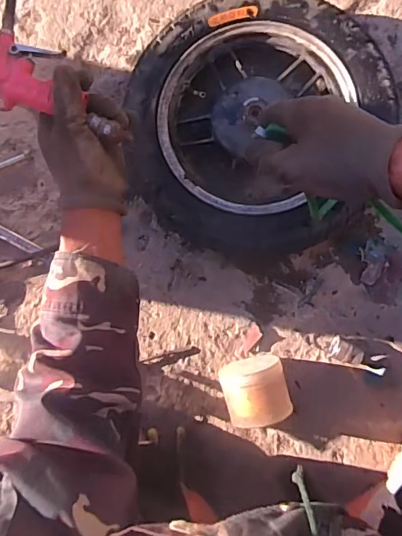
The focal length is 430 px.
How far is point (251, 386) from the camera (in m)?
0.53
